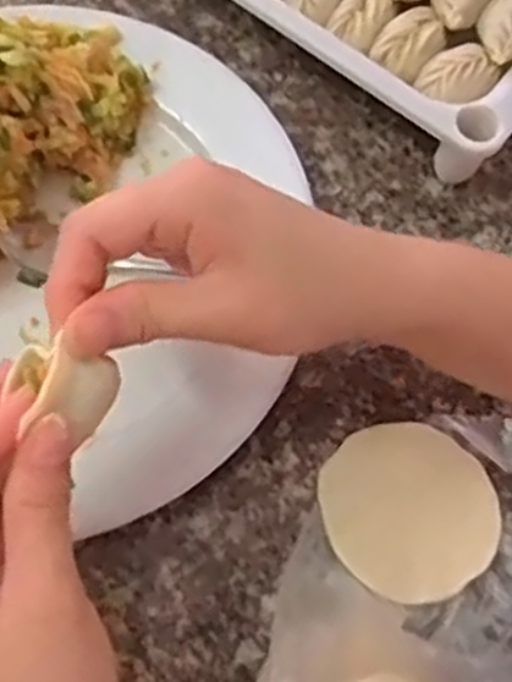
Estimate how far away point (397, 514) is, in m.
0.370
